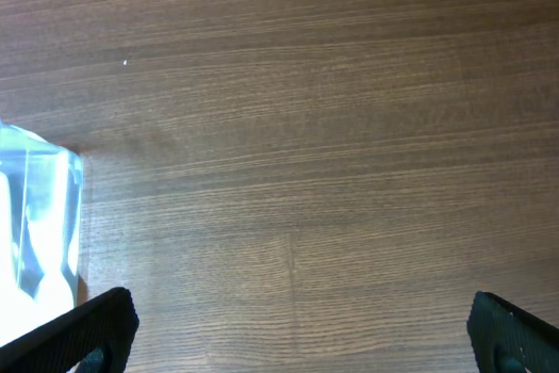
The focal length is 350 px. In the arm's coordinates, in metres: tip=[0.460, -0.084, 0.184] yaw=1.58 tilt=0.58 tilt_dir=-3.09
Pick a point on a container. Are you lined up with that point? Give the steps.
Container: at (21, 171)
Spot straight below the gripper: (309, 257)
Offset right in the picture ≈ -0.259 m
Offset up in the picture ≈ 0.072 m
Picture right, in the arm's axes = (cos(yaw), sin(yaw)) = (cos(1.58), sin(1.58)) = (-0.009, 1.000)
Picture up, in the arm's axes = (-sin(yaw), cos(yaw)) = (-1.000, -0.009)
Move = offset right × picture right + offset up × picture up = -0.259 × (-0.009, 1.000) + 0.072 × (-1.000, -0.009) = (-0.070, -0.260) m
Goal = tip + move = (0.460, -0.084) + (-0.070, -0.260) = (0.390, -0.344) m
Length of the move = √((-0.070)² + (-0.260)²) = 0.269 m
Lined up (within 0.02 m)? 0.269 ≥ 0.02, so no
